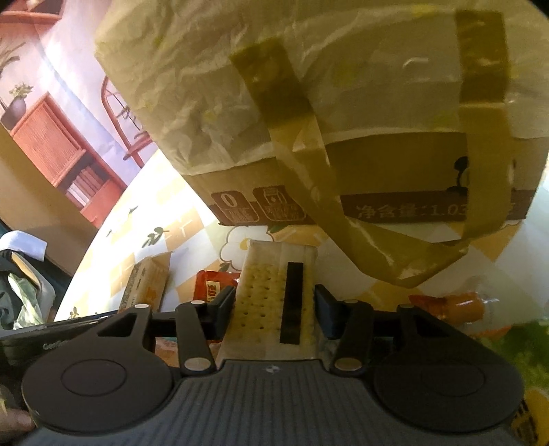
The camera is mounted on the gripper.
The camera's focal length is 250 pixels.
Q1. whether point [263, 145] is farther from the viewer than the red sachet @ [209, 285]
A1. No.

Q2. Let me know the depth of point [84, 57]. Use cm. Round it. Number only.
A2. 59

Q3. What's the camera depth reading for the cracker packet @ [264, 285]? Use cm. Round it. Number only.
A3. 13

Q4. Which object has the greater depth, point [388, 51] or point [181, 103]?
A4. point [181, 103]

